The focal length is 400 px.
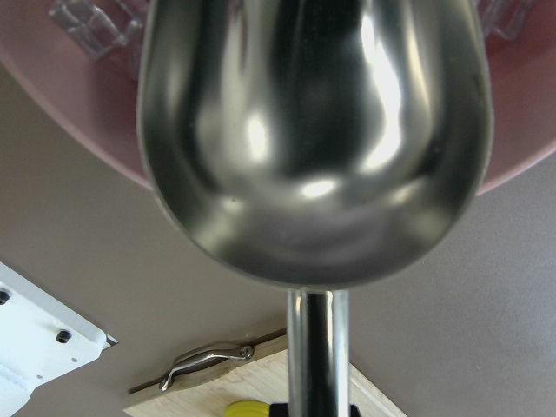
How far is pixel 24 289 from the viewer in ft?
1.057

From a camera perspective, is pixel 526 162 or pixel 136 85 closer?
pixel 526 162

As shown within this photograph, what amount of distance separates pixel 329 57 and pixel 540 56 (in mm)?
86

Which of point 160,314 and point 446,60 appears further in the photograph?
point 160,314

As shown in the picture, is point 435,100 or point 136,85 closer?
point 435,100

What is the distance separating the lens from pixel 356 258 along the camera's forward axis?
10.5 centimetres

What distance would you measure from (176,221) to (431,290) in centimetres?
24.9

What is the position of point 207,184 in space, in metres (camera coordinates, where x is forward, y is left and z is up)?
(0.104, 0.019, 0.006)

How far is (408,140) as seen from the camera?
10.1 centimetres

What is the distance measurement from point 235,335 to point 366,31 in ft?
1.006

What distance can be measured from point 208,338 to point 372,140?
1.000 feet

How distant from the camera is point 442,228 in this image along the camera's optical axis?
0.106 meters

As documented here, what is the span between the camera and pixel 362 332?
1.110 ft

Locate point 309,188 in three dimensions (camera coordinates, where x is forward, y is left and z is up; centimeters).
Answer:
(10.2, -0.8, 0.5)

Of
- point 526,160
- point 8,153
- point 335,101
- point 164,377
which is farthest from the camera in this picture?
point 164,377

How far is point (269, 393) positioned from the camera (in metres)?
0.375

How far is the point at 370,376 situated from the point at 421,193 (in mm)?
321

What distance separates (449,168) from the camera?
0.104m

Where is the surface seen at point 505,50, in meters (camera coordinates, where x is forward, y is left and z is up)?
(0.143, -0.081, 0.056)

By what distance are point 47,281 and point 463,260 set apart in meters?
0.323

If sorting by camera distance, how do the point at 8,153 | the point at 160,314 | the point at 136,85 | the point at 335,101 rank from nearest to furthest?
the point at 335,101, the point at 136,85, the point at 8,153, the point at 160,314

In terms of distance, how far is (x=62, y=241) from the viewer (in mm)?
299

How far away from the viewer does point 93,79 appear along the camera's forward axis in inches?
5.80
